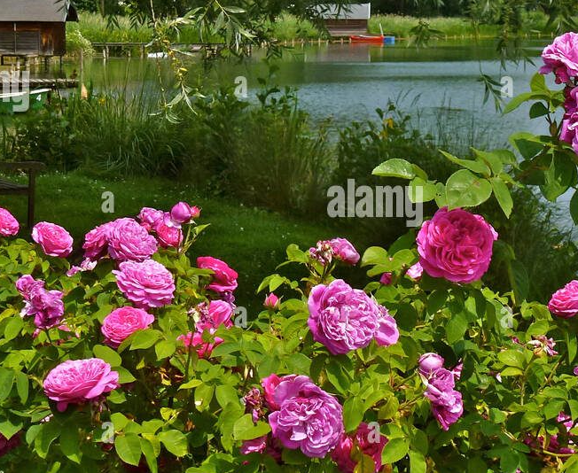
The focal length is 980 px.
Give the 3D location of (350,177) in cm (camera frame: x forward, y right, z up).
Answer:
(1132, 71, 68)

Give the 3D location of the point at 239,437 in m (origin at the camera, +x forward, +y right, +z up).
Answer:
(1.80, -0.09, -0.36)

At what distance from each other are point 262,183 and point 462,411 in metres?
11.2

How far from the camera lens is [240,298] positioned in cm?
853

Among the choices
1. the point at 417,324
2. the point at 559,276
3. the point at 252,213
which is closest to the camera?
the point at 417,324

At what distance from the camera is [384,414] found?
1878mm

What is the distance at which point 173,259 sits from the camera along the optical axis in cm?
273

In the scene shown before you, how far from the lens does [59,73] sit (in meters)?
39.2

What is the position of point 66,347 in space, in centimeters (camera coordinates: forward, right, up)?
(232, -51, -26)

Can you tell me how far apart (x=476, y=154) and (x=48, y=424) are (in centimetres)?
105

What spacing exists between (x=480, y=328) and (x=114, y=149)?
1311 cm

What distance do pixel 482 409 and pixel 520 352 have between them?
16 centimetres

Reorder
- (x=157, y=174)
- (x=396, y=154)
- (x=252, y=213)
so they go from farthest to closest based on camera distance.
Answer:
(x=157, y=174) → (x=252, y=213) → (x=396, y=154)

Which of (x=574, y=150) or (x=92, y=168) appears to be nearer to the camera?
(x=574, y=150)

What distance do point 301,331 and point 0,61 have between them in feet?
143

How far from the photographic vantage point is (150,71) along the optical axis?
22547mm

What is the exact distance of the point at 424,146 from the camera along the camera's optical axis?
34.7 feet

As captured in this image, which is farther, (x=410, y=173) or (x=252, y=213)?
(x=252, y=213)

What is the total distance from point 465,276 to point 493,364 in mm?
510

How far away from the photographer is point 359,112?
2085 cm

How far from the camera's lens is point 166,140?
577 inches

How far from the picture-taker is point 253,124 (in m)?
13.4

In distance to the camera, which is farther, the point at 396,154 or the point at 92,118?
the point at 92,118
